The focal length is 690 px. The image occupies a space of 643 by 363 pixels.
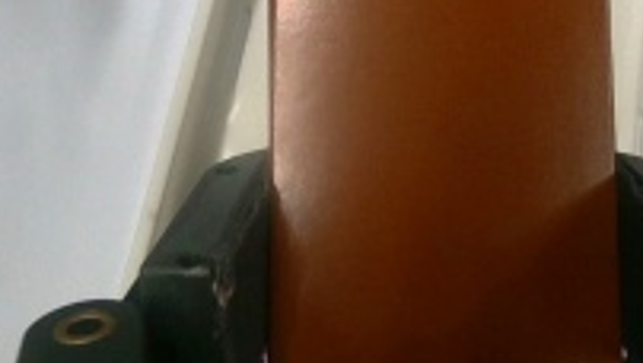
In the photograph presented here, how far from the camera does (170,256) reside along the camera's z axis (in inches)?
2.68

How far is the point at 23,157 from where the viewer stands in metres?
0.255

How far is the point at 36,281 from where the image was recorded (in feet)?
0.819

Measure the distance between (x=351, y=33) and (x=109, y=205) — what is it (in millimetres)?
190

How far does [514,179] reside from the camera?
83mm

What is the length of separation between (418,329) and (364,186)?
0.018 m

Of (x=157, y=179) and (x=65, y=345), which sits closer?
(x=65, y=345)

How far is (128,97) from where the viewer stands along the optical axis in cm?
26.4

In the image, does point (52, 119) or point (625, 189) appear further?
point (52, 119)

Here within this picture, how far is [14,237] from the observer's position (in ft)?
0.823

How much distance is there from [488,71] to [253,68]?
0.195m

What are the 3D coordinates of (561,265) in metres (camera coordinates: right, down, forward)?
(0.029, 0.010, 0.081)

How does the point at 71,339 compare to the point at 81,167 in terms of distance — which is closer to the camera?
the point at 71,339

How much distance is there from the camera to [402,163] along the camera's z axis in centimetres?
8.3

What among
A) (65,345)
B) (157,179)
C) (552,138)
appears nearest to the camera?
(65,345)

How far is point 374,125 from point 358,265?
0.056 ft

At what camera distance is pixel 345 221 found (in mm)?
83

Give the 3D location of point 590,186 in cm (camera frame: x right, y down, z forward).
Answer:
(3.3, 0.1, 8.2)

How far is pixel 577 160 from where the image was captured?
0.083 metres

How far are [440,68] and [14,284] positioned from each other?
21.0 cm

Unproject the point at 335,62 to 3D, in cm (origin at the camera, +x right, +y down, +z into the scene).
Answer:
(0.2, -1.5, 8.6)

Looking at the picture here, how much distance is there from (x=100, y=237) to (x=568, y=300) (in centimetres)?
20.5

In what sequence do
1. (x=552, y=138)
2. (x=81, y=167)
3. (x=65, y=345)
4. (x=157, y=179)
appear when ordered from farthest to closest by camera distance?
(x=81, y=167)
(x=157, y=179)
(x=552, y=138)
(x=65, y=345)
